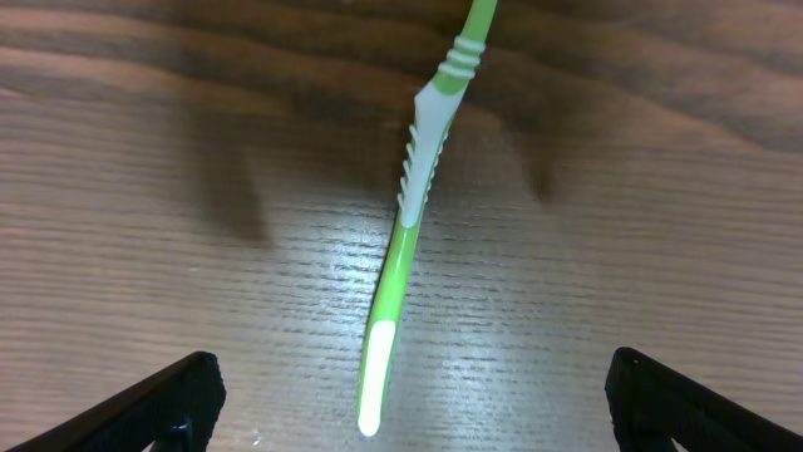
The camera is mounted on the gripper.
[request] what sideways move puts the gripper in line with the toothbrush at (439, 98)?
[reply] 1.0 cm right
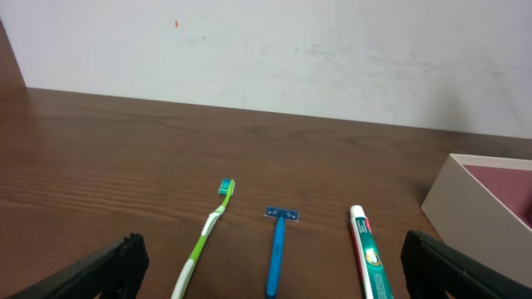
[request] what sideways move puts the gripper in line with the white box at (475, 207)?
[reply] 22.0 cm right
